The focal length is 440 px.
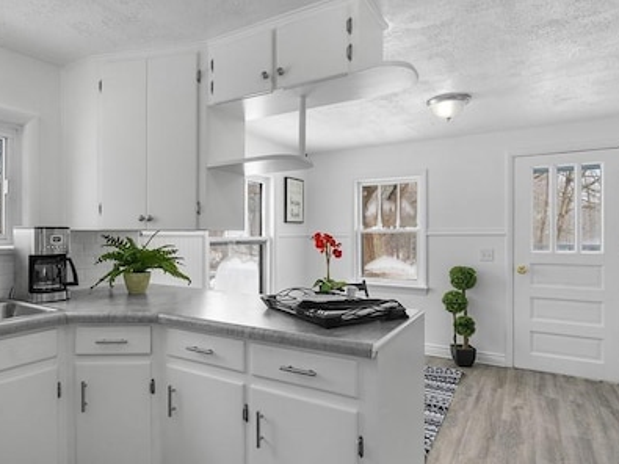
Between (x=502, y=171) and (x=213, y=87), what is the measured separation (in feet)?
10.6

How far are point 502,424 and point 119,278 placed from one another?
283 cm

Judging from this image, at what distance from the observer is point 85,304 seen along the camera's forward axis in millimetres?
2119

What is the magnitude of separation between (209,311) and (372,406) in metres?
0.86

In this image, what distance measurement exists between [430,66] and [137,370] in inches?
94.3

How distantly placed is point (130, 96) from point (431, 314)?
373cm

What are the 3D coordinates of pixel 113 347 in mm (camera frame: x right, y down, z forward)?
(-901, 527, 1908)

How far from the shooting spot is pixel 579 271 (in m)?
4.23

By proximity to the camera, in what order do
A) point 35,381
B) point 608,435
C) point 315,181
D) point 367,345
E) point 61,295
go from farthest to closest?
point 315,181 → point 608,435 → point 61,295 → point 35,381 → point 367,345

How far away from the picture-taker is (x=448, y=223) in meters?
4.75

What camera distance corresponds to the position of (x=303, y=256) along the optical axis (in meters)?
5.41

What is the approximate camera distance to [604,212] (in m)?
4.16

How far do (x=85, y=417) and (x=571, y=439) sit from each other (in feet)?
9.54

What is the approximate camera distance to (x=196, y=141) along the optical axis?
94.2 inches

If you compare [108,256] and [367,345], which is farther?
[108,256]

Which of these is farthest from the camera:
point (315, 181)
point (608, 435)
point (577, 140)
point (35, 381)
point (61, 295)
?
point (315, 181)

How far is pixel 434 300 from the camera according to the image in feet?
15.8

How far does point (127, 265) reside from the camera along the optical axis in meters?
2.52

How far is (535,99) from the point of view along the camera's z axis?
3493mm

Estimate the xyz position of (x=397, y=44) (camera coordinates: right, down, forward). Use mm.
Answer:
(458, -1008, 2410)

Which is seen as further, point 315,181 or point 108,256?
point 315,181

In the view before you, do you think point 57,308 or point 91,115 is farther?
point 91,115

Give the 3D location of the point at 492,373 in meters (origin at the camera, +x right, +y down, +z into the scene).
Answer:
(1.67, 1.32, 4.24)
